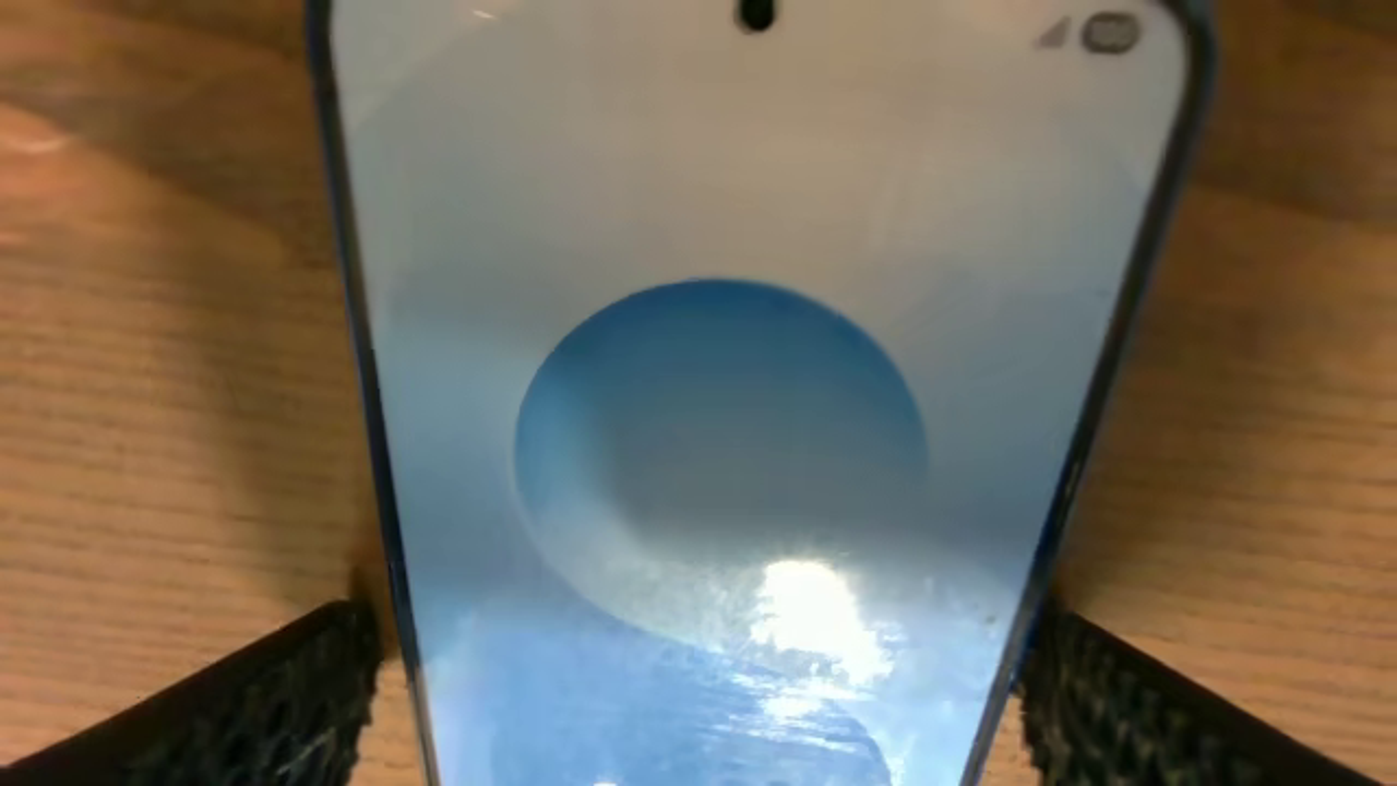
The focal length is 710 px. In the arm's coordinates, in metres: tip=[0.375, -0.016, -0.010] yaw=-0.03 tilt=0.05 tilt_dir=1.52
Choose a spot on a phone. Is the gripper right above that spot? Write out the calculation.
Phone: at (721, 328)
Spot straight below the gripper: (697, 645)
Gap right in the picture ≈ 0.003 m
Gap up in the picture ≈ 0.046 m
Picture right, in the arm's axes = (cos(yaw), sin(yaw)) = (cos(-0.03), sin(-0.03)) = (1.000, -0.030)
Picture up, in the arm's axes = (-sin(yaw), cos(yaw)) = (0.030, 1.000)
Move = gap right × picture right + gap up × picture up = 0.003 × (1.000, -0.030) + 0.046 × (0.030, 1.000) = (0.004, 0.046) m
New position = tip + move = (0.375, -0.016) + (0.004, 0.046) = (0.379, 0.030) m
Length of the move = √(0.004² + 0.046²) = 0.046 m
Lined up (within 0.02 m)? 0.046 ≥ 0.02, so no
